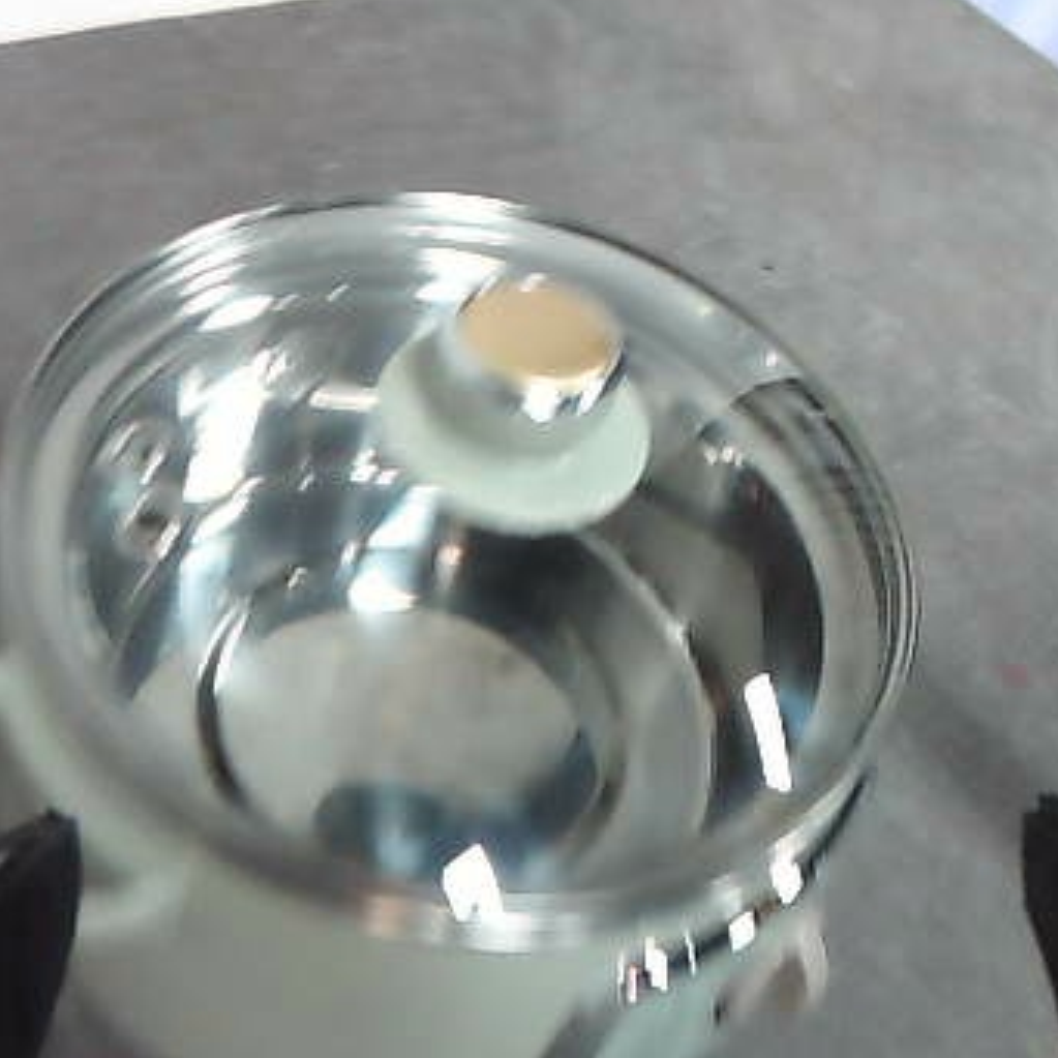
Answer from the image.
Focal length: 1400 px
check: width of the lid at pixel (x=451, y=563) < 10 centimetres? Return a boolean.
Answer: false
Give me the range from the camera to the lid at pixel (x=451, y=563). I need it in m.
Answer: 0.497 metres
